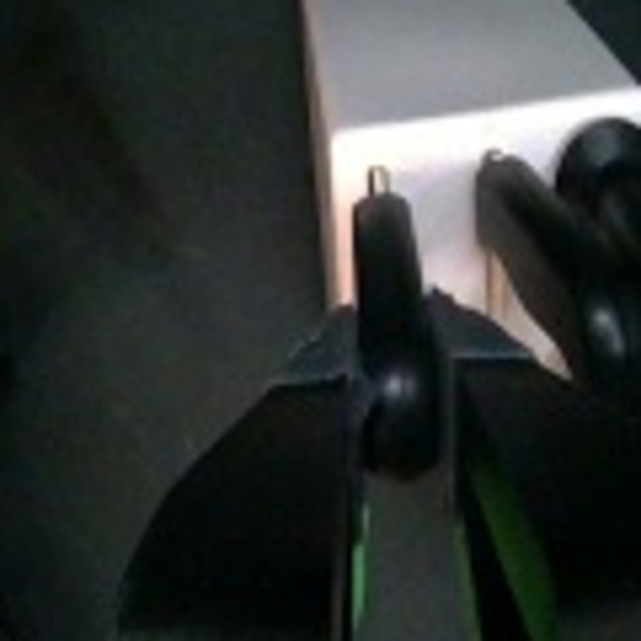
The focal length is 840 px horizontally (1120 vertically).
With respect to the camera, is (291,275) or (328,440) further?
(291,275)

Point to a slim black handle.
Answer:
(381,253)

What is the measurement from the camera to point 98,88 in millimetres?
319

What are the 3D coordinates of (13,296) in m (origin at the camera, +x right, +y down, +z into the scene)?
(-0.113, -0.007, 0.313)

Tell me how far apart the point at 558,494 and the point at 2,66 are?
29.0 cm

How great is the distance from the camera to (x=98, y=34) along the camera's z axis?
32.1 centimetres

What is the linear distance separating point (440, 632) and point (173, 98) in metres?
0.177

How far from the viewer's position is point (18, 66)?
320 mm

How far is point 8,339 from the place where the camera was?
0.312 metres

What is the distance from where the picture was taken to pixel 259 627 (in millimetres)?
73

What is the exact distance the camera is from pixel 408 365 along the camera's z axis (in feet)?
0.402

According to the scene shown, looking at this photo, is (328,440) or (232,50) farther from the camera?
(232,50)

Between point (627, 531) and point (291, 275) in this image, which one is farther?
point (291, 275)

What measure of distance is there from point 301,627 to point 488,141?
122 mm

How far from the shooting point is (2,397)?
1.017 feet

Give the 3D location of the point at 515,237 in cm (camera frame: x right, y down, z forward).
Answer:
(3.7, -1.2, 15.7)

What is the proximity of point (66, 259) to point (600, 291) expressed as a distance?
0.749ft

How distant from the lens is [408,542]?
0.999 feet
